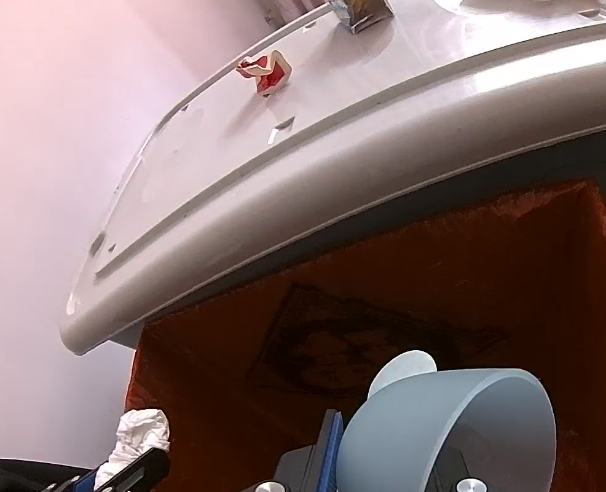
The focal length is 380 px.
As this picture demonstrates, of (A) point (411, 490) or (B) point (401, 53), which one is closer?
(A) point (411, 490)

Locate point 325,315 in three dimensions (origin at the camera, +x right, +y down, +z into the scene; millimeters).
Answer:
(16, 50, 272)

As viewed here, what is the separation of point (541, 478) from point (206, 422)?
0.302 metres

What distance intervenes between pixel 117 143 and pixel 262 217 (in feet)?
2.691

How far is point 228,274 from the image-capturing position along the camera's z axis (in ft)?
0.840

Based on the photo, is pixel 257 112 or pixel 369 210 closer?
pixel 369 210

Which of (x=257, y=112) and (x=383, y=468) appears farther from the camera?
(x=257, y=112)

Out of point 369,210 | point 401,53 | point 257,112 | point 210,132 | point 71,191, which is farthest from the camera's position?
point 71,191

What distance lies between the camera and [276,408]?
380 mm

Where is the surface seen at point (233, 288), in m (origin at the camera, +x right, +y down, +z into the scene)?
(-0.050, 0.029, 0.266)

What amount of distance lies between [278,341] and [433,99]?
0.218 metres

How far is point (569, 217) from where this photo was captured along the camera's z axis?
0.540 ft

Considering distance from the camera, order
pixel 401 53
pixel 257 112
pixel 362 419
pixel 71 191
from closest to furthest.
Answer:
pixel 362 419, pixel 401 53, pixel 257 112, pixel 71 191

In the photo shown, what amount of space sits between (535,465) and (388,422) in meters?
0.065

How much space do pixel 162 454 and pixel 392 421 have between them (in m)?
0.154

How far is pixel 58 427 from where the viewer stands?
504 millimetres

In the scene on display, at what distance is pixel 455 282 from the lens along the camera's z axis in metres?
0.225

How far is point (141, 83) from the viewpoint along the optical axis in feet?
3.185

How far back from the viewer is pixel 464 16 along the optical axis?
0.243 meters

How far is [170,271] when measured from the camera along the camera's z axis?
0.248 metres

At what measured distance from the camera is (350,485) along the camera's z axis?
8.6cm

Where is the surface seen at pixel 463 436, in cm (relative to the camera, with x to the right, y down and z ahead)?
(5.6, 6.6, 11.2)

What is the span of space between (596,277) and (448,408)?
0.137 meters
